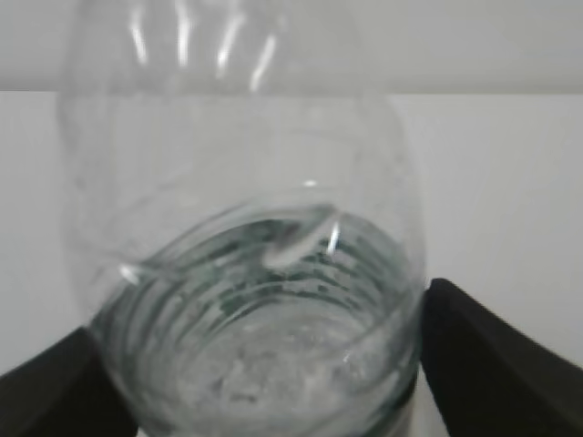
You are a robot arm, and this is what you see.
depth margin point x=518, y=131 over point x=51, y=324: 8.7 centimeters
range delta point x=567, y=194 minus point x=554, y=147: -3.6 centimeters
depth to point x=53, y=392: 6.8 centimeters
